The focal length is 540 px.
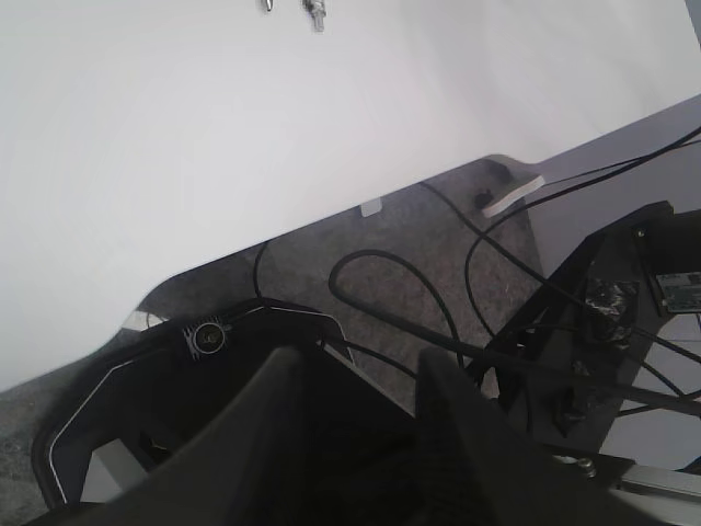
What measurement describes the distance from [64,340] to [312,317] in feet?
2.344

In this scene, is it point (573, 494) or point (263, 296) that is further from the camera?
point (263, 296)

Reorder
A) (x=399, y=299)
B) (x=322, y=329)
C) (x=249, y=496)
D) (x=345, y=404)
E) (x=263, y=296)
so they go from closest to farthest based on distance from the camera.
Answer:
(x=249, y=496) < (x=345, y=404) < (x=322, y=329) < (x=263, y=296) < (x=399, y=299)

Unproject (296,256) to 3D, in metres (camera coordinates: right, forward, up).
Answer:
(-0.117, 1.141, -0.024)

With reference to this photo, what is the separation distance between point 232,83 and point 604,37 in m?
0.448

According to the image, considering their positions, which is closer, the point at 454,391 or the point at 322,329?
the point at 454,391

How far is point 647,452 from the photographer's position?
124.5 cm

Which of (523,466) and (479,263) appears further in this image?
(479,263)

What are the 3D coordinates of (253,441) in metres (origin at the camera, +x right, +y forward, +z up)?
(-0.015, 0.081, -0.029)

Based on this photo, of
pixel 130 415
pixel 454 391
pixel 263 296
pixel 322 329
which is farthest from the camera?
pixel 263 296

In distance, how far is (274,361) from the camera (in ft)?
0.361

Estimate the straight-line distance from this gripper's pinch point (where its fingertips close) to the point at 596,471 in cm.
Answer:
23.9

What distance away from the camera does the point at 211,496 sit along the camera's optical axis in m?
0.067

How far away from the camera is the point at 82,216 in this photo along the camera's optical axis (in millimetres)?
309

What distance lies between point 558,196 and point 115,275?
129.2cm

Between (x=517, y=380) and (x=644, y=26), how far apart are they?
463mm

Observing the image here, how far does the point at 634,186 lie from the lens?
1232 mm

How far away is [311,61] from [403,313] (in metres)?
0.933

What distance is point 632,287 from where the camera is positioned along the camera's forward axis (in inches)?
20.62

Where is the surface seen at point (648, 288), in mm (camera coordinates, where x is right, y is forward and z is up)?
(291, 532, -42)

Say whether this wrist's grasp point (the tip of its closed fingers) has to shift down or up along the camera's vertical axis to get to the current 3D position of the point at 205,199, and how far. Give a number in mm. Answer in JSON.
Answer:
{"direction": "up", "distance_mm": 61}

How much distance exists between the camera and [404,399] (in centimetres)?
124.1

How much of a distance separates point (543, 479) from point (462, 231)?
1.353m

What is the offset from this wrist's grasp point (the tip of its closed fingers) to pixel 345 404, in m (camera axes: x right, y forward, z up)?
(-0.010, 0.577, -0.174)

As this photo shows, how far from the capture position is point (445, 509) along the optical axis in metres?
0.093

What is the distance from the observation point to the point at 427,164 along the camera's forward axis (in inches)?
17.60

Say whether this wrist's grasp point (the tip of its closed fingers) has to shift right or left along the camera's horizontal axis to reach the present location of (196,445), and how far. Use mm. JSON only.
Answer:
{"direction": "left", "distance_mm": 25}
